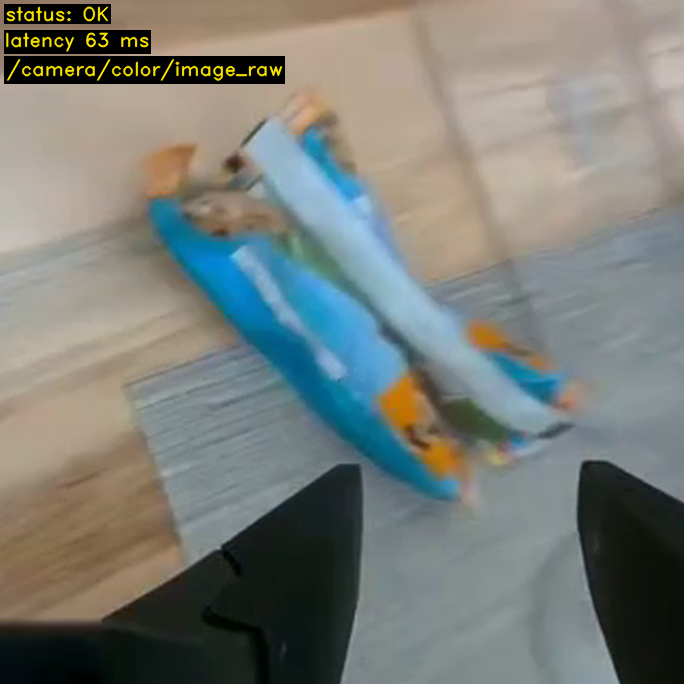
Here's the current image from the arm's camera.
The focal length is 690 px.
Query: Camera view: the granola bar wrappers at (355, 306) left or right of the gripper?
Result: The granola bar wrappers at (355, 306)? left.
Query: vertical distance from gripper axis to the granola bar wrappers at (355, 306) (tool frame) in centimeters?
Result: A correction of 0.5 centimetres up.
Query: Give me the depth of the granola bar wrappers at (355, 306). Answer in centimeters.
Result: Depth: 20.4 centimetres.
